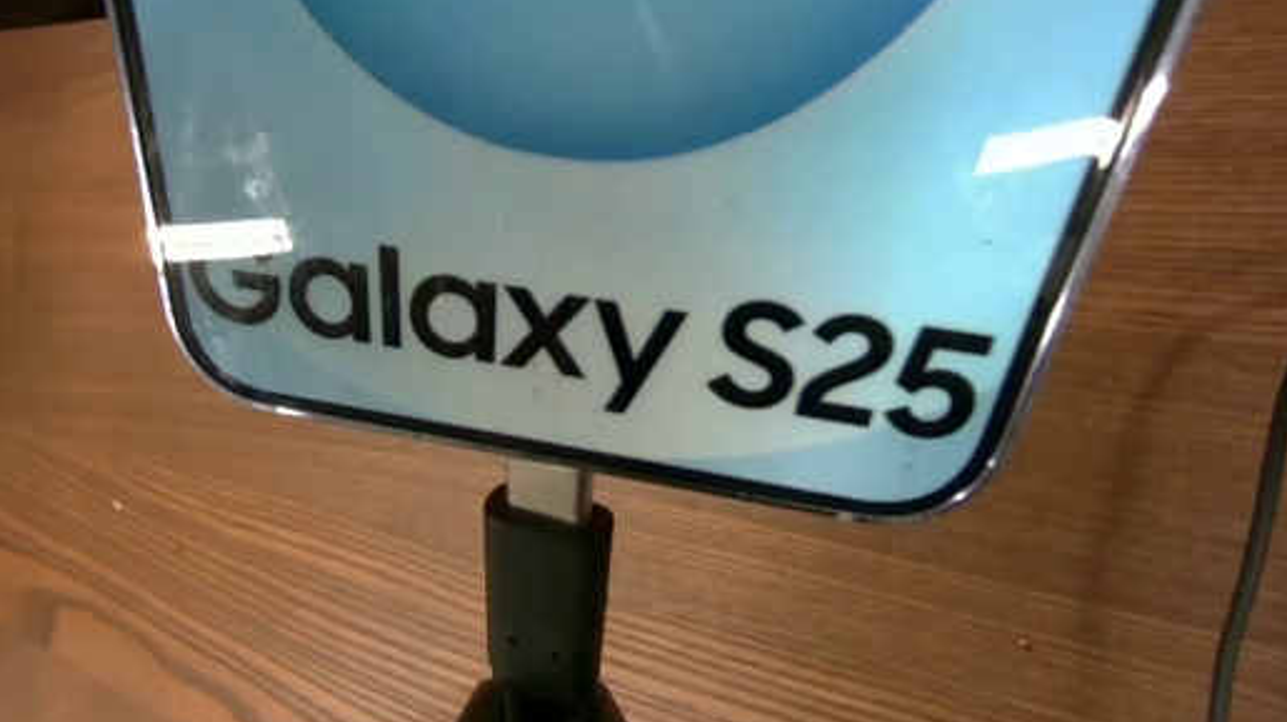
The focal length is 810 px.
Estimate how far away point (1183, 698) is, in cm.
23.4
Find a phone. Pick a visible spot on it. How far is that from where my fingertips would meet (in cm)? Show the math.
Where the fingertips would meet: at (543, 717), depth ≈ 9.5 cm
Phone: at (633, 223), depth ≈ 5.7 cm
Ahead = object depth − fingertip depth = 5.7 − 9.5 = -3.8 cm
Right of the fingertips ≈ 0.6 cm
Down from the fingertips ≈ -4.9 cm
Total distance = √(ahead² + right² + down²) = √((-3.8)² + 0.6² + (-4.9)²) = 6.2 cm
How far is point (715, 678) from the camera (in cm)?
30.8
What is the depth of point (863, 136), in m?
0.051
